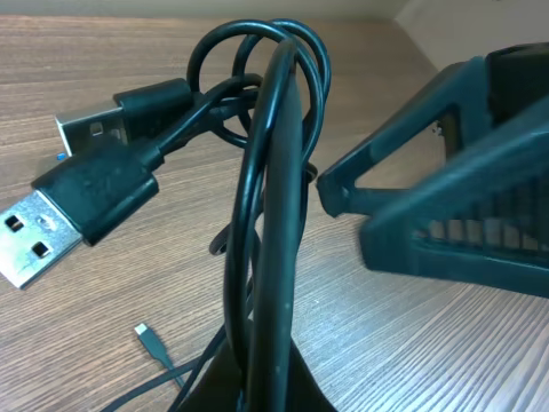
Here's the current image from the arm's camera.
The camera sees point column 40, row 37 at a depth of 15.2 in.
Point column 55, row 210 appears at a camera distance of 3.4 in.
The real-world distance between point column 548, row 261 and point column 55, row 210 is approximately 5.0 in.
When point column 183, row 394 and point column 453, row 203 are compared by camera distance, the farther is point column 183, row 394.
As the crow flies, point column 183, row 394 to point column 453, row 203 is 10.4 in.
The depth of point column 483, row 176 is 3.7 in.
